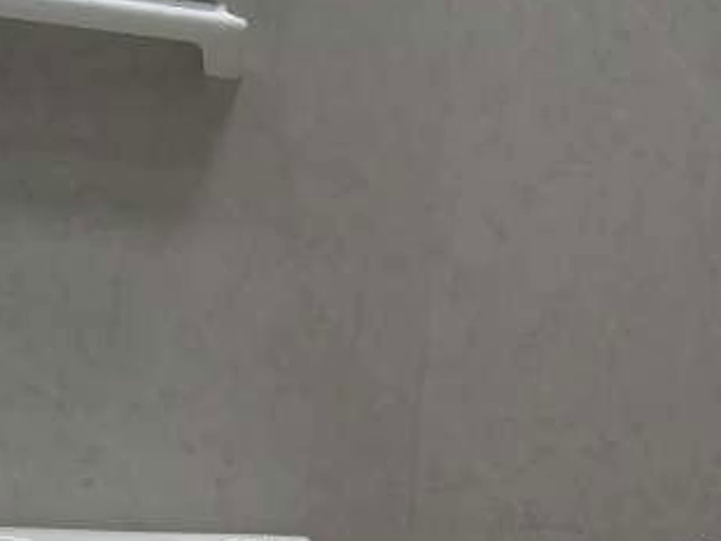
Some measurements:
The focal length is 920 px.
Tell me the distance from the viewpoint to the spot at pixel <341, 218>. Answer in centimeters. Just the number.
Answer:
76.5
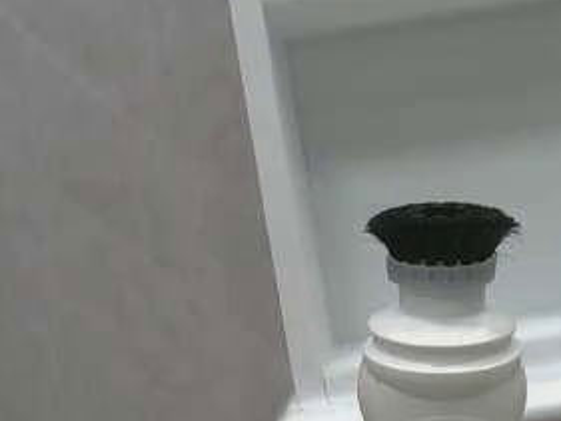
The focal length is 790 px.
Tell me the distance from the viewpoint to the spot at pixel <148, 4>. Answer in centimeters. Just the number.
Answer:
58.2
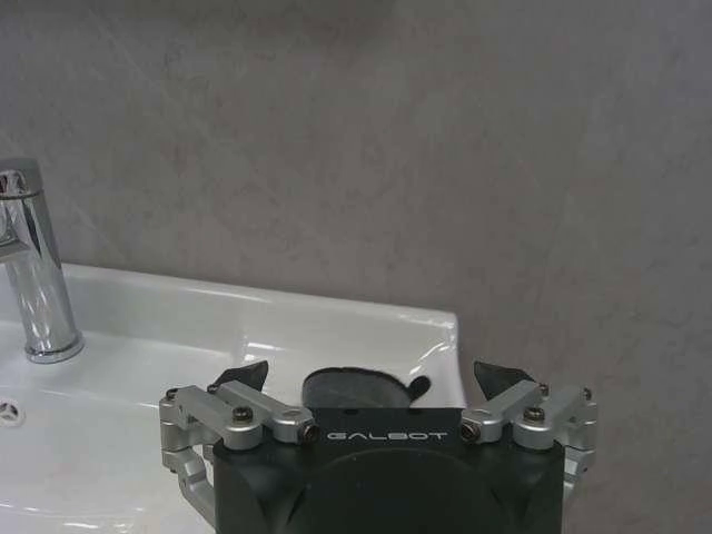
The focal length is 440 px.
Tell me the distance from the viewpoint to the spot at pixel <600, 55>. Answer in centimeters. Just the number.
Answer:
37.2
